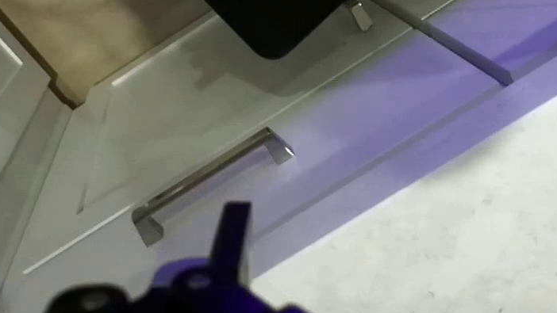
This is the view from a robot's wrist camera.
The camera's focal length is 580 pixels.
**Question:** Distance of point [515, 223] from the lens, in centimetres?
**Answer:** Roughly 37.6 cm.

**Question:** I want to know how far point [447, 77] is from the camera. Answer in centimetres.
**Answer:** About 45.4 cm.

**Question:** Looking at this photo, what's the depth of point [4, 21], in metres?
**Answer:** Point [4, 21] sits about 1.126 m away.

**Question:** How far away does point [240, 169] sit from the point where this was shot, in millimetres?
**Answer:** 508 mm, roughly.

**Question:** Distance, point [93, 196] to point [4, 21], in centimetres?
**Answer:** Estimated: 61.8 cm.

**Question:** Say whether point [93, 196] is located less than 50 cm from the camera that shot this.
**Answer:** no

